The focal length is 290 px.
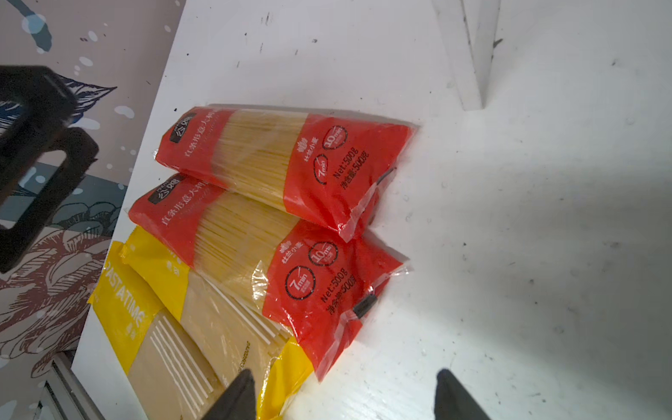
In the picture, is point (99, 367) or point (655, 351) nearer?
point (655, 351)

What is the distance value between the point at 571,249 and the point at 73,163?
0.920ft

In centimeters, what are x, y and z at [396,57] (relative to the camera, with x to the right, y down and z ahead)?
(5.1, -11.7, 24.0)

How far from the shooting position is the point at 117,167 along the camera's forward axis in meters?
0.506

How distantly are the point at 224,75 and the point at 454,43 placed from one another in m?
0.324

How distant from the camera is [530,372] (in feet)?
0.479

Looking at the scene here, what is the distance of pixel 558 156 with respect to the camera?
0.162 m

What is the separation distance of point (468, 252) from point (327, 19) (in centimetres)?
25.5

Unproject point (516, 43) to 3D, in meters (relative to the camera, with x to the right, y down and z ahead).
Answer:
(0.119, -0.102, 0.189)

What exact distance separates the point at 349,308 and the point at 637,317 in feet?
0.478

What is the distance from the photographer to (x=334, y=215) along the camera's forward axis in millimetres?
198

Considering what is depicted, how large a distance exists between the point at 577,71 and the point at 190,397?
358mm

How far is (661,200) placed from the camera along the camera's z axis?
13.4cm

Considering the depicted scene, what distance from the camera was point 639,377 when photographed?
0.409 ft

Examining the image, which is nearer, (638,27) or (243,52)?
(638,27)

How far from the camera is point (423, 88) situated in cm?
22.0

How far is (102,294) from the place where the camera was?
0.373 metres

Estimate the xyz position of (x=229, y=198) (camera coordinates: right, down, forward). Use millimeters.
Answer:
(-101, -10, 277)

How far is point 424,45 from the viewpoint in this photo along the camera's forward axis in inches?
8.99

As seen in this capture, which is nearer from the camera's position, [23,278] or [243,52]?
[243,52]

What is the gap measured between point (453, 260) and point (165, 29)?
61.9 centimetres

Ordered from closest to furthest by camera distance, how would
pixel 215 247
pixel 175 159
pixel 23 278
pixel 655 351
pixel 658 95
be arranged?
pixel 655 351 → pixel 658 95 → pixel 215 247 → pixel 175 159 → pixel 23 278

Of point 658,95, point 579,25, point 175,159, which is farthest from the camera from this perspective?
point 175,159
